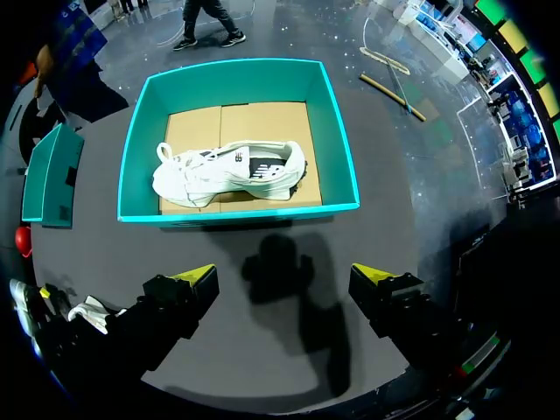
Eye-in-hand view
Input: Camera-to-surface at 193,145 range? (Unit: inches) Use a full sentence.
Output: The distance from the camera to the surface at 193,145 is 14.5 inches.
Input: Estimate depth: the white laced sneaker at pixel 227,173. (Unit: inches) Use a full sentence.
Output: The distance between the lens and the white laced sneaker at pixel 227,173 is 10.3 inches.
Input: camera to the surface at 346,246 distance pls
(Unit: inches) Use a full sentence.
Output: The surface at 346,246 has a depth from the camera of 14.9 inches.
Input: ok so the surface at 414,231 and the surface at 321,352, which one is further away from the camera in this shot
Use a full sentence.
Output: Comparing the surface at 414,231 with the surface at 321,352, the object at greater depth is the surface at 414,231.
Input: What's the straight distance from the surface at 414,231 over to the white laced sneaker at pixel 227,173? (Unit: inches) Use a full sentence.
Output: A straight line from the surface at 414,231 to the white laced sneaker at pixel 227,173 would be 19.0 inches long.
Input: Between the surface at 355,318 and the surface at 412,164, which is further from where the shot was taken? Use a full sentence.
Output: Of the surface at 412,164 and the surface at 355,318, the one farther from the camera is the surface at 412,164.
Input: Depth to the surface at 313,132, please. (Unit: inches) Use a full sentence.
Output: Looking through the camera, the surface at 313,132 is about 15.4 inches away.
